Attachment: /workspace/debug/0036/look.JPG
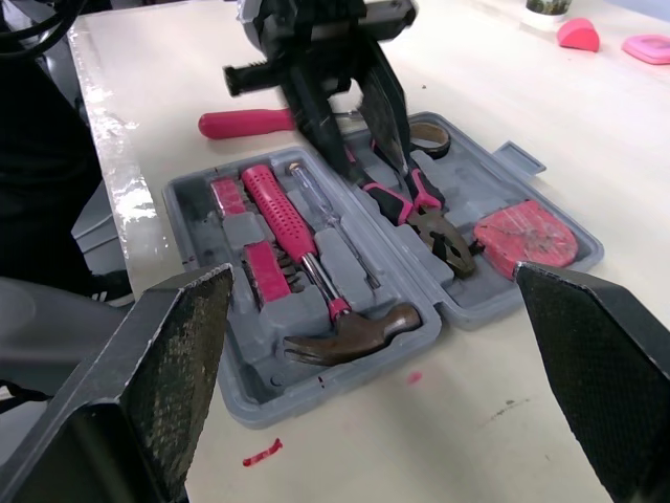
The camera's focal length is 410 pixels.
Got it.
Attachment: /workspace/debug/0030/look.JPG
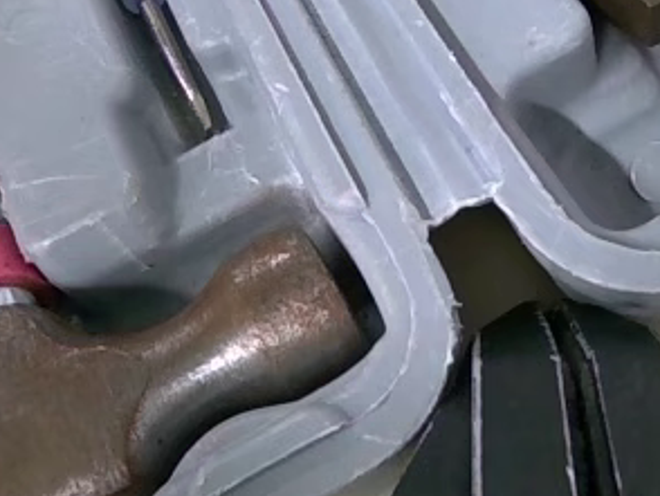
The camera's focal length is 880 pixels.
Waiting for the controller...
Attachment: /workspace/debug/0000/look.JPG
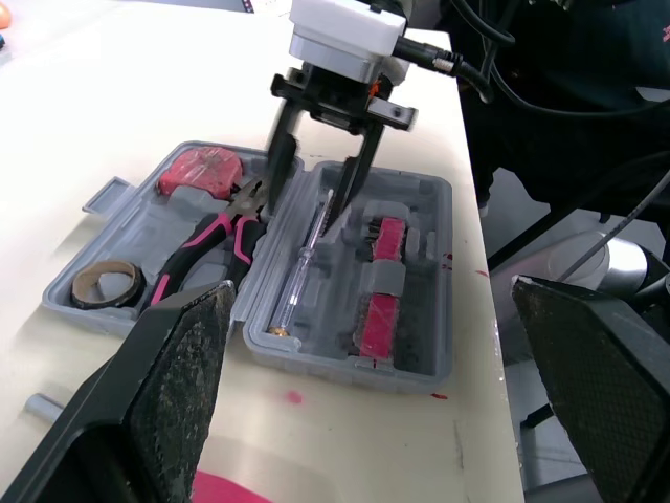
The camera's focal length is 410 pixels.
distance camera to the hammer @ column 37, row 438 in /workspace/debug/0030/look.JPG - 0.094m.
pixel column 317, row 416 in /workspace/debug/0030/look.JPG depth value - 0.083m.
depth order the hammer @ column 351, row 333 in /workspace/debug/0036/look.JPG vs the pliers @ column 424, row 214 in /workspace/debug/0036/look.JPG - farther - The pliers.
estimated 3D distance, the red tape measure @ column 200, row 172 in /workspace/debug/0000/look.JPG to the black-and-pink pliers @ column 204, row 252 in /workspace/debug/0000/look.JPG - 0.086m.
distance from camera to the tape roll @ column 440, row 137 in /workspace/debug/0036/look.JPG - 0.348m.
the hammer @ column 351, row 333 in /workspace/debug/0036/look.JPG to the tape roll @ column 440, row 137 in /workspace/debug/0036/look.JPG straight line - 0.207m.
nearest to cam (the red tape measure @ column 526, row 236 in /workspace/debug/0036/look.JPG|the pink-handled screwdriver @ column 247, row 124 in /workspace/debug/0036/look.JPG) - The red tape measure.
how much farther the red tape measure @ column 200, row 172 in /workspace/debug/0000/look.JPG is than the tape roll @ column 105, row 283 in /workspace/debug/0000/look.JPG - 0.080m.
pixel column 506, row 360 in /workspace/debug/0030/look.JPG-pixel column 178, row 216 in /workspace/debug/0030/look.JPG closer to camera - Pixel column 506, row 360 in /workspace/debug/0030/look.JPG.
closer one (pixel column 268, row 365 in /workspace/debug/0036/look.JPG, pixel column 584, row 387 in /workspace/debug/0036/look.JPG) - Pixel column 584, row 387 in /workspace/debug/0036/look.JPG.
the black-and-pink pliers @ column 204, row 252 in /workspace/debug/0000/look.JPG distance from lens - 0.280m.
